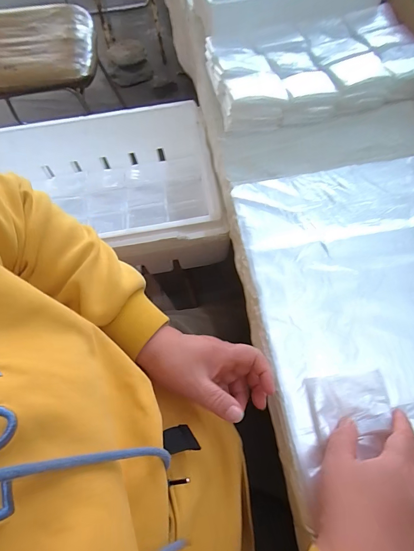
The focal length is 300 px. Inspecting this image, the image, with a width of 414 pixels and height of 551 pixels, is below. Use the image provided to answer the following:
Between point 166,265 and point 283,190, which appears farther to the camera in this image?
point 166,265

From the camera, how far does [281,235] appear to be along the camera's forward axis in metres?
0.40

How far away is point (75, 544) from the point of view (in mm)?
147

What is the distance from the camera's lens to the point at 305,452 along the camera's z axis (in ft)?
0.93

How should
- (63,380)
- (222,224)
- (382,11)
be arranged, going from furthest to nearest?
(382,11)
(222,224)
(63,380)

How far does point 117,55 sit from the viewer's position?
1364mm

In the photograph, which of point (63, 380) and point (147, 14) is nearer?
point (63, 380)

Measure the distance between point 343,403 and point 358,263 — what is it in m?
0.17

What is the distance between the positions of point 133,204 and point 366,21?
54.6 cm

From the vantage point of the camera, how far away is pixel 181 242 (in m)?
0.51

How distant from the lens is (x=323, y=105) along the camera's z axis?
481mm

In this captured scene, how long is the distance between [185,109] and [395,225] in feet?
1.42

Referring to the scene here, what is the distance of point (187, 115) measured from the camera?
0.61 meters

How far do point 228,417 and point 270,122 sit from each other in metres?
0.43

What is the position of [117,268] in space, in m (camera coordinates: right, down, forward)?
(-0.087, -0.005, 0.305)

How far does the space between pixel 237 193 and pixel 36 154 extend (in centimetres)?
46.1

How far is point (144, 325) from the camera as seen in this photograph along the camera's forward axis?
0.30 metres

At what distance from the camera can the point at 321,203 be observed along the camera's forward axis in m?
0.42

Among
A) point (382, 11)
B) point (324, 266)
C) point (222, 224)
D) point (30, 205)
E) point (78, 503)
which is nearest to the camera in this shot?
point (78, 503)

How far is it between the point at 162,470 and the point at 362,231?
1.185ft

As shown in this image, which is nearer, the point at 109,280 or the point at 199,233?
the point at 109,280

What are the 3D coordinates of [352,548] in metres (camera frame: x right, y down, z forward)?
(0.108, 0.203, 0.208)

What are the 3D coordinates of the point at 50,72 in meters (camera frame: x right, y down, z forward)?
(-0.415, -0.540, 0.875)
